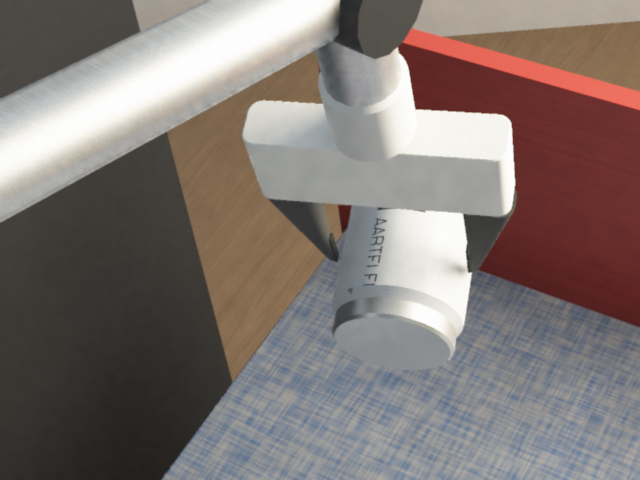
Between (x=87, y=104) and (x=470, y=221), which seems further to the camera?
(x=470, y=221)

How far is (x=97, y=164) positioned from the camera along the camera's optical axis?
20.54 inches

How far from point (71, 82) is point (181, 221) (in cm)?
104.7

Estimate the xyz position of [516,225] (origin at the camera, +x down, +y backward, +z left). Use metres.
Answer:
(-0.014, -1.235, -0.183)

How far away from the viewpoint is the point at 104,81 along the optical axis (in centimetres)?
51.9

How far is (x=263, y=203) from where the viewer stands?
2.610 metres

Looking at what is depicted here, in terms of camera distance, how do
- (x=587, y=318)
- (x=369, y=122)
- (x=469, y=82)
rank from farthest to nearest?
(x=587, y=318) → (x=469, y=82) → (x=369, y=122)

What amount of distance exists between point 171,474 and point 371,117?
23.73 inches

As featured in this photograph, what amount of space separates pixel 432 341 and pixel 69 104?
378mm

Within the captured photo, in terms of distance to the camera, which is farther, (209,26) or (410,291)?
(410,291)

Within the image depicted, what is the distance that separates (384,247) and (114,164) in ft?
2.070

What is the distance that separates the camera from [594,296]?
1248 mm

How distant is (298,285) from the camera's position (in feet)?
8.062

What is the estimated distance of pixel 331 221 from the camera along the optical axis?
100.71 inches

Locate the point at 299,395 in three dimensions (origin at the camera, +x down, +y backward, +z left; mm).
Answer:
(145, -1234, 19)

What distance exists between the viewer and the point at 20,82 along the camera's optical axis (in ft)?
4.019

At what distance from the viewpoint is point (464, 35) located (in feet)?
9.482

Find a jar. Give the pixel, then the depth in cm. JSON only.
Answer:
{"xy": [401, 287], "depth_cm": 81.4}
